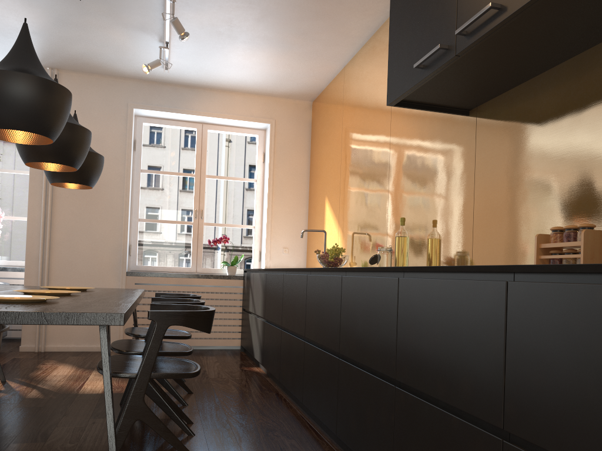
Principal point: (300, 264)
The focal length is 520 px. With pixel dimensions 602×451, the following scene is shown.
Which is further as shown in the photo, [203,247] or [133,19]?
[203,247]

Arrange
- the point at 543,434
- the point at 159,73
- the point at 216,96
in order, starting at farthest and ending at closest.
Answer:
1. the point at 216,96
2. the point at 159,73
3. the point at 543,434

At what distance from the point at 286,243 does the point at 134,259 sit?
1634 millimetres

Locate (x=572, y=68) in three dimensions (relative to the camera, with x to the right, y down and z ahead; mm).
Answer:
(1088, -787, 2084)

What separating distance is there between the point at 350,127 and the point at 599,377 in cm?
384

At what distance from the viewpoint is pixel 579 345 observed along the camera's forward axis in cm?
109

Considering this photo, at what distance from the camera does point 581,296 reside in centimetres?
109

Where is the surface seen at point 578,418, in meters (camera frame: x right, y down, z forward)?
(0.58, 0.32, 1.08)

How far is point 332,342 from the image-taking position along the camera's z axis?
264 cm

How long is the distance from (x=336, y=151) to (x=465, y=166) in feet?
7.46

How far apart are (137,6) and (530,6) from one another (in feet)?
10.2

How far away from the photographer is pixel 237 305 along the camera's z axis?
5.59m

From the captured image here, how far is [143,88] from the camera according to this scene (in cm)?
536

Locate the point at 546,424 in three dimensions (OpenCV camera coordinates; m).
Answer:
(0.55, 0.36, 1.17)

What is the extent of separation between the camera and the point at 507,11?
174cm

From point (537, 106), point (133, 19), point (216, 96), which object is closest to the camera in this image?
point (537, 106)

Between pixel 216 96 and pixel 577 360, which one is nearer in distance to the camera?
pixel 577 360

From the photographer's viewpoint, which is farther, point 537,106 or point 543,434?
point 537,106

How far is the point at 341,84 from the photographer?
488cm

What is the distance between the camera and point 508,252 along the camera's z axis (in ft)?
7.93

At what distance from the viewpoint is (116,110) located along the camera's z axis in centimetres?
529

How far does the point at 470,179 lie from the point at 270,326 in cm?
203

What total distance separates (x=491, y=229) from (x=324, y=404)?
1231mm
